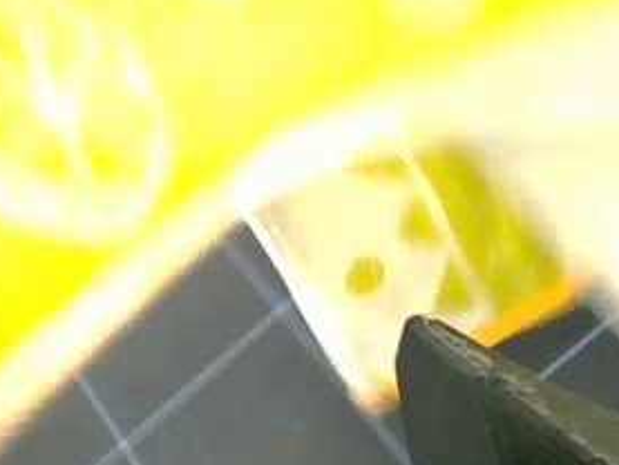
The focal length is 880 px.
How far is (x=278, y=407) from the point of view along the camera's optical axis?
16.97 inches

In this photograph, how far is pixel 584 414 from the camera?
0.112m

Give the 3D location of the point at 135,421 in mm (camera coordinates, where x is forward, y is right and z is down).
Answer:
(450, -91, 99)

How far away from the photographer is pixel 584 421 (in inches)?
4.25

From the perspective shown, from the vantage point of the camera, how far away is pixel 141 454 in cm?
44.2

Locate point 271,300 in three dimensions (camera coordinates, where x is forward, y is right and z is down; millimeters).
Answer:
(451, -20, 35)

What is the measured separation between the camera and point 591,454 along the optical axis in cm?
9.5

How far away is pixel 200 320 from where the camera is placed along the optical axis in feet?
1.502

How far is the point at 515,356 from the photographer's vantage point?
1.338 feet

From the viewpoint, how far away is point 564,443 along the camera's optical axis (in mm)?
99

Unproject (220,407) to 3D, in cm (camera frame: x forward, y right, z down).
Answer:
(43.9, -4.5, 8.8)

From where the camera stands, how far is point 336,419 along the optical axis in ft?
1.385
